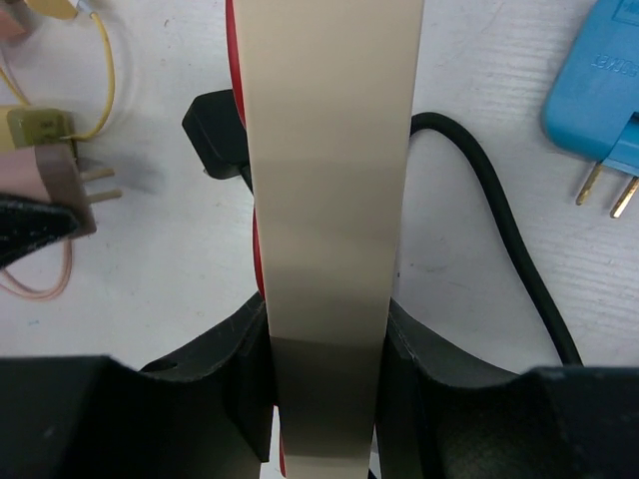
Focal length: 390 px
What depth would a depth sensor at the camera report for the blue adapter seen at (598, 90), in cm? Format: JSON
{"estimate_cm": 12.5}
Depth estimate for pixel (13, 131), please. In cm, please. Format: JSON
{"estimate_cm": 22.0}
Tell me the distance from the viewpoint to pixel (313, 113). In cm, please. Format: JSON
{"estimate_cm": 6.7}
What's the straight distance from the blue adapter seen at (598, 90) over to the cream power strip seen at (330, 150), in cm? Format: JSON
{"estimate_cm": 10.7}
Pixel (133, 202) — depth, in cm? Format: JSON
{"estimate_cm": 23.9}
